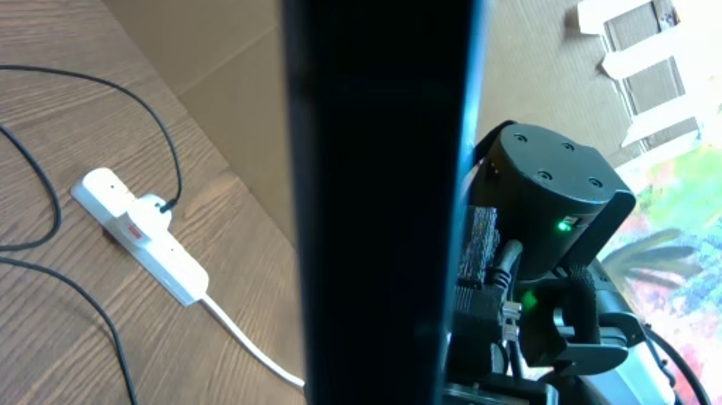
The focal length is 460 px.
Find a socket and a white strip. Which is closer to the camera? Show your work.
Socket: pixel (128, 214), depth ≈ 54.7 cm
White strip: pixel (656, 48), depth ≈ 84.8 cm
Compare the depths: 54.7 < 84.8
Answer: socket
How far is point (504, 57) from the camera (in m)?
0.849
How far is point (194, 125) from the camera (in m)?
0.891
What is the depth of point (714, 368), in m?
1.215
